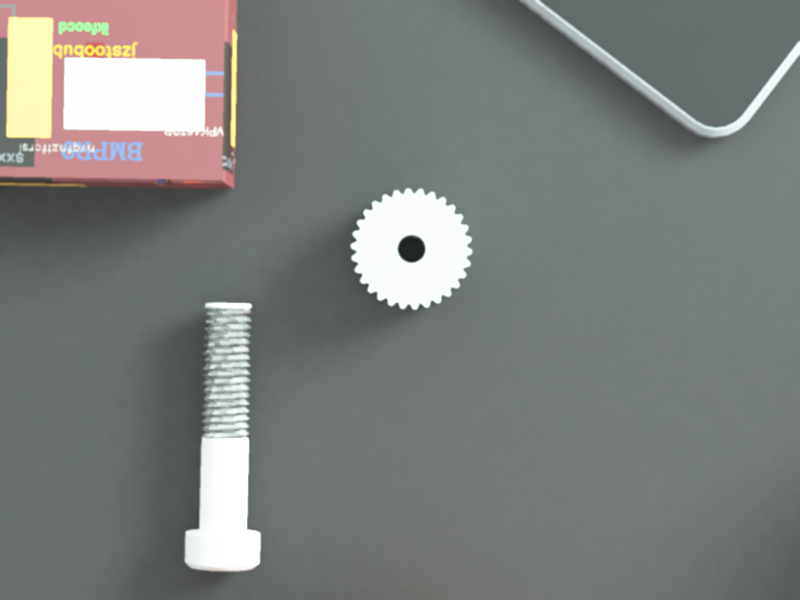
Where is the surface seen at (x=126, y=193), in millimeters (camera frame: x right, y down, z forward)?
(-70, -27, 567)

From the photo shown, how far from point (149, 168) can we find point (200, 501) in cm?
8.5

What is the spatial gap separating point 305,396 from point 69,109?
95 millimetres

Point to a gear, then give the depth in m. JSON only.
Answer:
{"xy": [423, 226], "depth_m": 0.546}

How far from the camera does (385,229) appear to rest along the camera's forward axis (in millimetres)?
546

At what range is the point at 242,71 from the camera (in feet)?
1.860

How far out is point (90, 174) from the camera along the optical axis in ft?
1.768

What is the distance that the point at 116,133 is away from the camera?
0.539m

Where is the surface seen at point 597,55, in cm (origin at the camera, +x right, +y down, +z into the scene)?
(5.0, -6.2, 56.0)

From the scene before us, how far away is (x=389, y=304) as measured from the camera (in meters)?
0.546

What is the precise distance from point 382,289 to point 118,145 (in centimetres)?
7.4

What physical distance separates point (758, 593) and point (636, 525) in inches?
1.41

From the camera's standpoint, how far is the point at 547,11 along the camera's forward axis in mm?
559

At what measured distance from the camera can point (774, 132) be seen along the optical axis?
0.567m

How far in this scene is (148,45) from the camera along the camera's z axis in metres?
0.539
